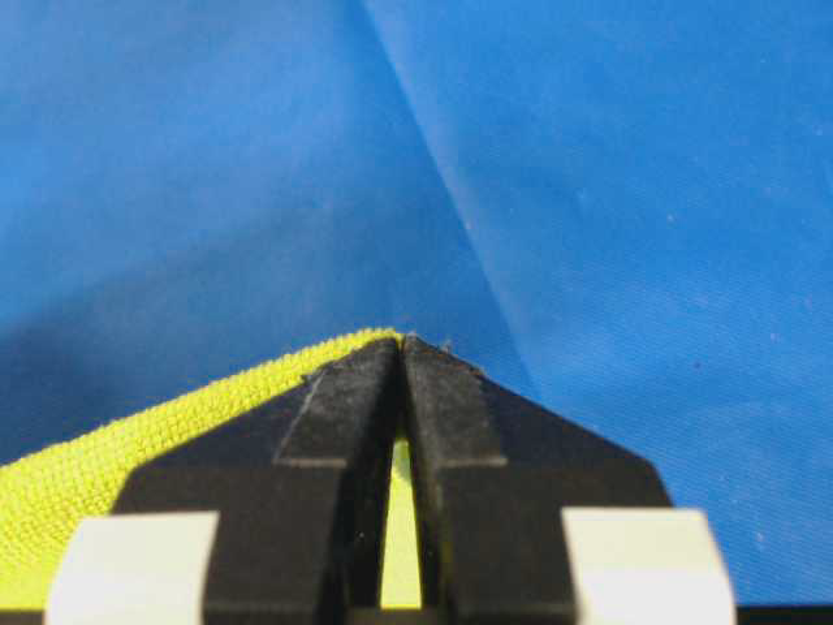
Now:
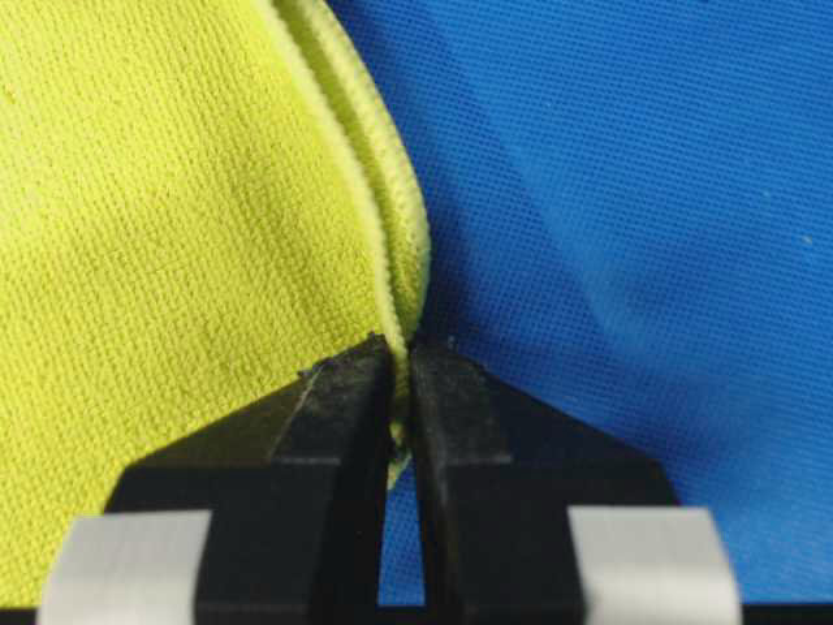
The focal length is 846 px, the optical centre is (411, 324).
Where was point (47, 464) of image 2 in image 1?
out of view
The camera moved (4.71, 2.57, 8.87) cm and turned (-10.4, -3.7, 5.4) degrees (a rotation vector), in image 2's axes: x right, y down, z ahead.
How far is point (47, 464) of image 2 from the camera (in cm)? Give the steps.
Same point in image 1: out of view, so can't triangulate
Depth by eye ≈ 16.4 cm
